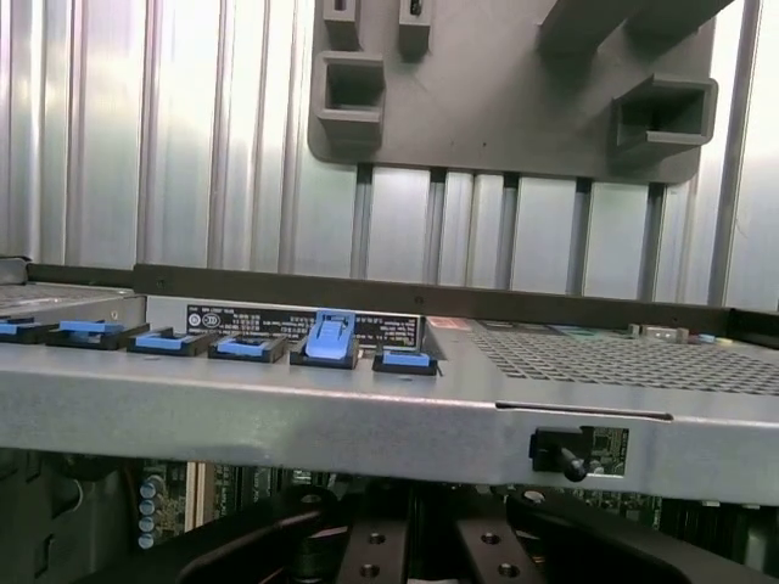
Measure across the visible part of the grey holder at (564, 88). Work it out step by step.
Actual span ≈ 18.2 cm
Edge pixels: (313, 77), (715, 92)
Span in pixels = √((715 − 313)² + (92 − 77)²) = 402 px
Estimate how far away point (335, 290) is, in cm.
25.1
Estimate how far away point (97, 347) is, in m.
0.118
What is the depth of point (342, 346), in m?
0.125
